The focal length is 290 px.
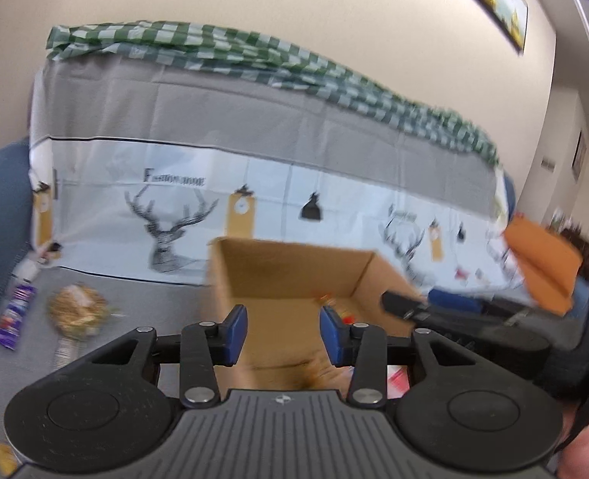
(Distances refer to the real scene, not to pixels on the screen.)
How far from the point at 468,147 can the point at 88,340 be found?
1.244 metres

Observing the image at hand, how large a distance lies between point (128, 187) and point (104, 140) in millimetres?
113

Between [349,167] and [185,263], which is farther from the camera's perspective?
[349,167]

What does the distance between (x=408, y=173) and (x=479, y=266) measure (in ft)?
1.565

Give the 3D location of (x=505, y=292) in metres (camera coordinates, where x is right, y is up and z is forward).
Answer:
(0.800, -0.194, 0.849)

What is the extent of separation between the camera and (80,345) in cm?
26.8

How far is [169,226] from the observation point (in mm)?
533

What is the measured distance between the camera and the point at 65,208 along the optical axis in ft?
1.429

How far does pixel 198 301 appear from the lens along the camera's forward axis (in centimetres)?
43.3

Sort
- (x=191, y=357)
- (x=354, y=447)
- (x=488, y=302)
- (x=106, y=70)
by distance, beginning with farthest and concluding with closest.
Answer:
(x=106, y=70), (x=488, y=302), (x=191, y=357), (x=354, y=447)

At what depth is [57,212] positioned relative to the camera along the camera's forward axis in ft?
1.396

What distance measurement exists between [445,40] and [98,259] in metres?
1.324

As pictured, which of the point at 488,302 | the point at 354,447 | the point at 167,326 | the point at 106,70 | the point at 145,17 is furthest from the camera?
the point at 145,17

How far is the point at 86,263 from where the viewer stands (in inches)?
15.83

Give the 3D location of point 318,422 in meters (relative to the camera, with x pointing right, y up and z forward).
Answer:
(0.005, -0.038, 0.051)

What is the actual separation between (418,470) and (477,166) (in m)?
1.252

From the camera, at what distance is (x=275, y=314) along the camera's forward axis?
0.426 metres

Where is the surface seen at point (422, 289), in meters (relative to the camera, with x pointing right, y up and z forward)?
(0.349, -0.133, 0.712)

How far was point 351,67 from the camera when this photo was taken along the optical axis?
765 millimetres

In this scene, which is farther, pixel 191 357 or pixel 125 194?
pixel 125 194

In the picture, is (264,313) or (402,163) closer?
(264,313)

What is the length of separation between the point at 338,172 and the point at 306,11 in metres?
0.507

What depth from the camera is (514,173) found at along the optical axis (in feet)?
4.282
